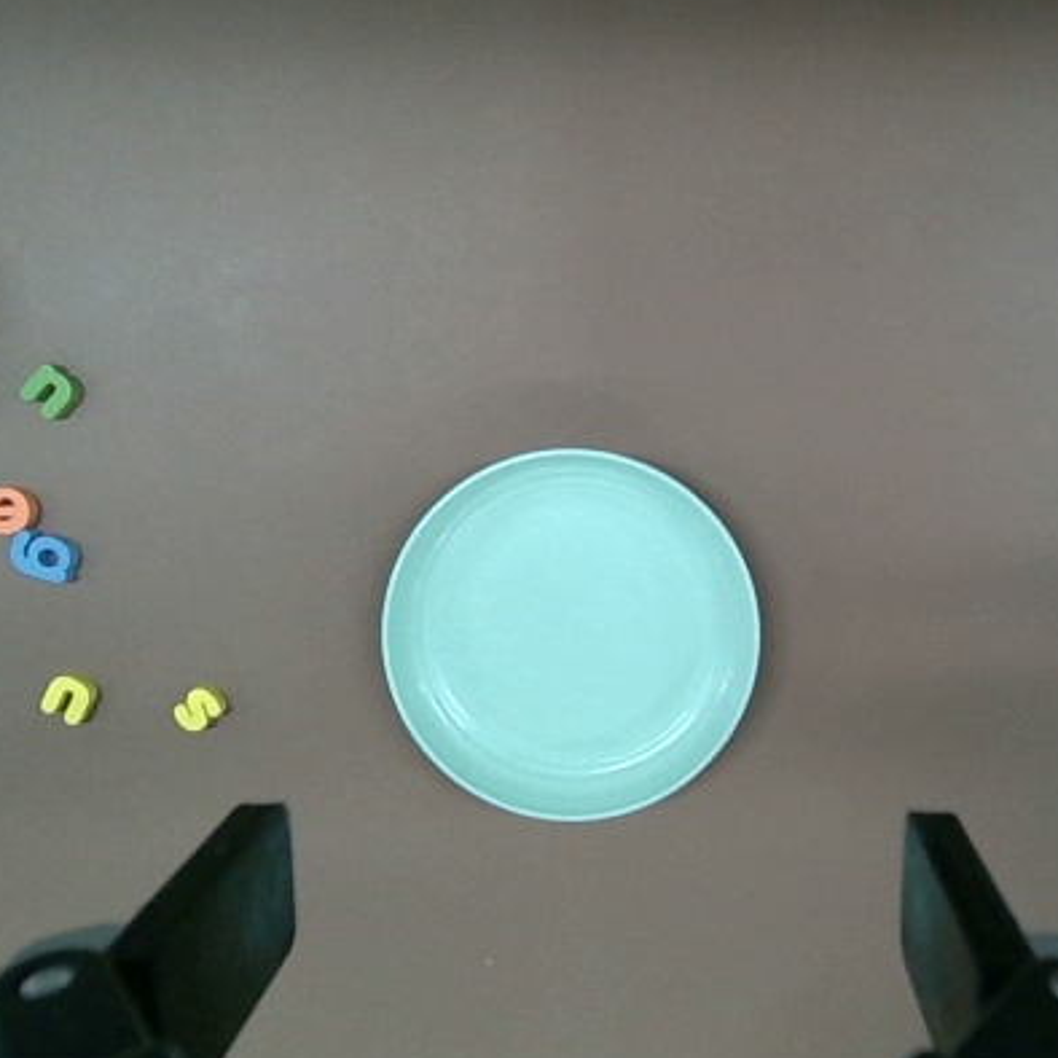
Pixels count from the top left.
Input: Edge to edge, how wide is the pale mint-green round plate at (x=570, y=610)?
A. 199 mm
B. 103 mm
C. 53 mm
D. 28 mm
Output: A.
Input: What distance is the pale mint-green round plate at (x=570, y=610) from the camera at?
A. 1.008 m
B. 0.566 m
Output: B.
